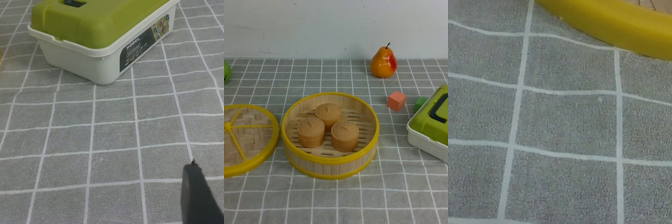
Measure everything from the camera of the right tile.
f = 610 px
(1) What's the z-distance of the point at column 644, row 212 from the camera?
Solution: Roughly 9.8 inches from the viewpoint.
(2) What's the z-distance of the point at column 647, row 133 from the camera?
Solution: Roughly 11.1 inches from the viewpoint.
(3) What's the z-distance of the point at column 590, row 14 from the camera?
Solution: Roughly 12.6 inches from the viewpoint.
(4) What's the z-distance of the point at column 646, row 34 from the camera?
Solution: Roughly 12.4 inches from the viewpoint.
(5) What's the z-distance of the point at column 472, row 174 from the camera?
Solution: Roughly 10.0 inches from the viewpoint.
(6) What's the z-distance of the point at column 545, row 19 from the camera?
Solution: Roughly 13.0 inches from the viewpoint.
